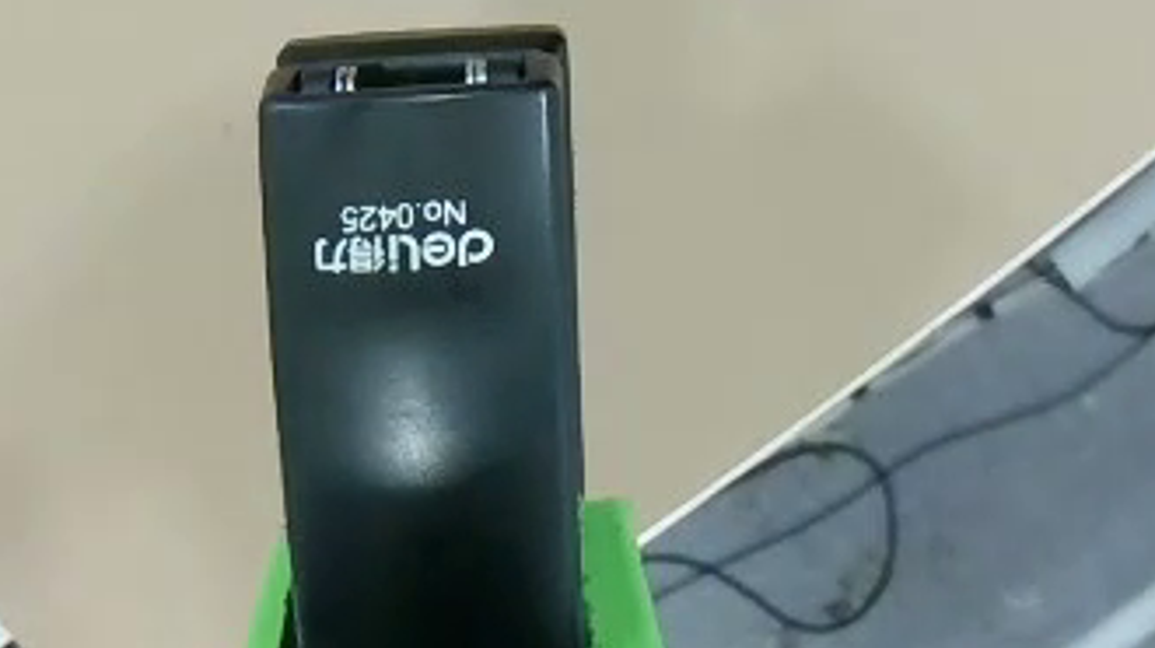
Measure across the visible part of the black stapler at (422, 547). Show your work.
Real size ≈ 2.6 cm
Edges: (292, 553), (578, 540)
Apparent size = √((578 - 292)² + (553 - 540)²) = 286 px
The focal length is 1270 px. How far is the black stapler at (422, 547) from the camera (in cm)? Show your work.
Depth = focal length × real size / apparent size = 1270 × 2.6 / 286 = 11.5 cm
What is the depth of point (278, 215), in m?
0.107
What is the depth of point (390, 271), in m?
0.108
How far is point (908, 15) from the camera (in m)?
0.365
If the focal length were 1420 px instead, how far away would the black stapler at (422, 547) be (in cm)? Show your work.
Depth = focal length × real size / apparent size = 1420 × 2.6 / 286 = 12.9 cm
